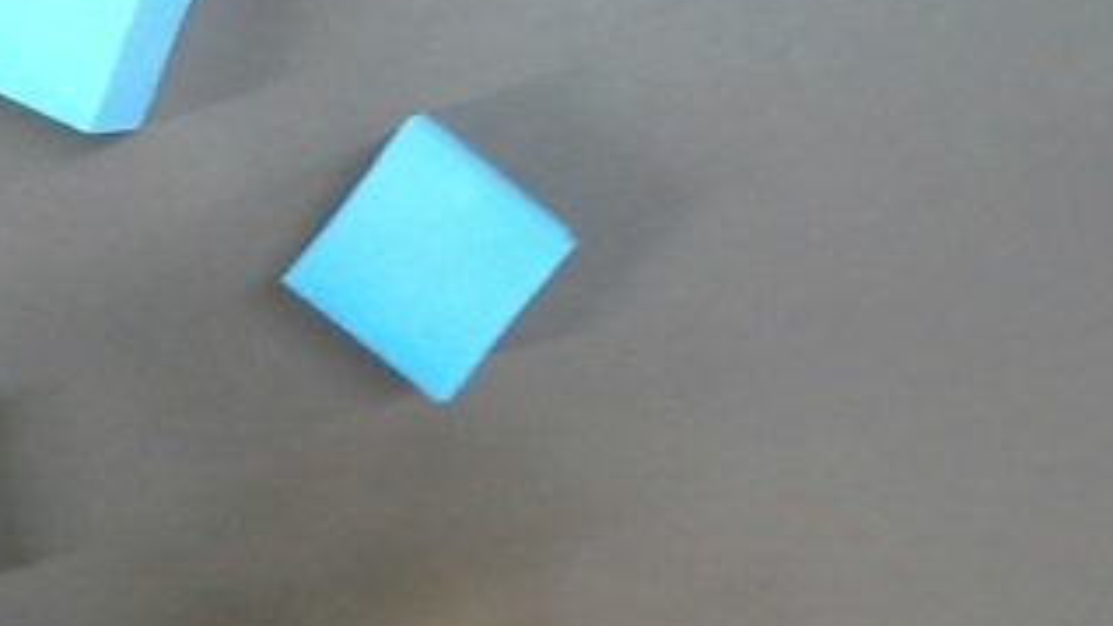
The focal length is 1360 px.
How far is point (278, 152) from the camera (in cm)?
44.2
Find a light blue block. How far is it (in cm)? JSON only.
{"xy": [435, 253], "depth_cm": 39.1}
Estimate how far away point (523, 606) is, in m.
0.48
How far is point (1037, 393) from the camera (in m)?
0.47
